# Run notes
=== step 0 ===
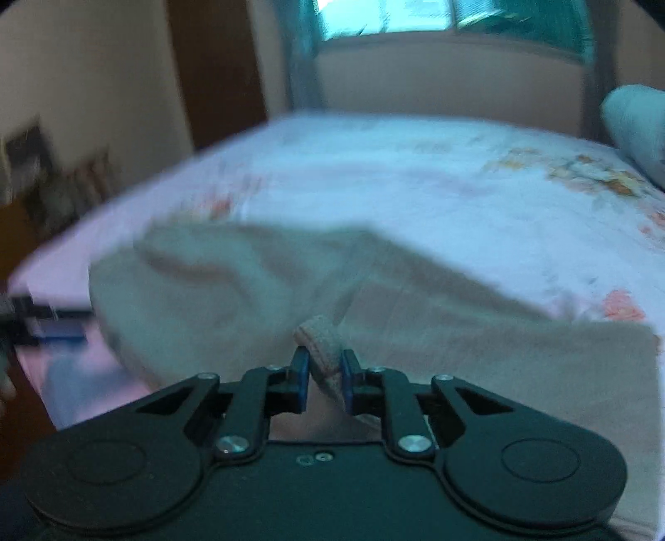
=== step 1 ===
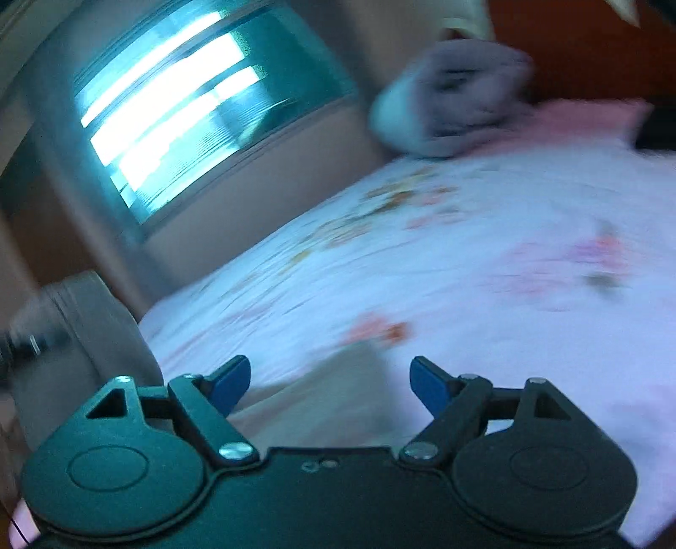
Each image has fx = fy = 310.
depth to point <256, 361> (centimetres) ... 44.6
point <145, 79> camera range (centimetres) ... 141.0
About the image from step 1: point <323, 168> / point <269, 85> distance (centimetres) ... 68.0
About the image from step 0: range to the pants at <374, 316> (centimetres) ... 24.2
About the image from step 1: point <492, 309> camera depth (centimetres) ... 26.9
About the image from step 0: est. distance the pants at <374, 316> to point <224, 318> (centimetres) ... 12.6
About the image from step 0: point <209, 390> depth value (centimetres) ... 8.0
